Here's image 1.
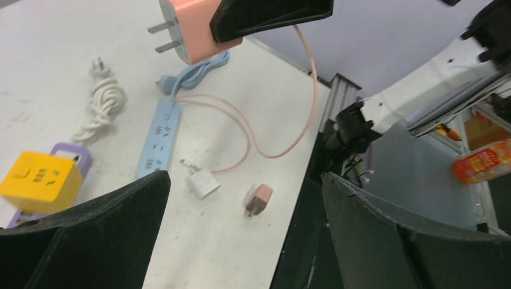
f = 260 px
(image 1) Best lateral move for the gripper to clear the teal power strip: right.
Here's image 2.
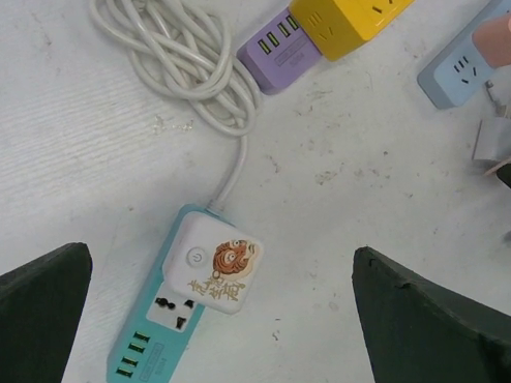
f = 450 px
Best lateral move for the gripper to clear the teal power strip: right.
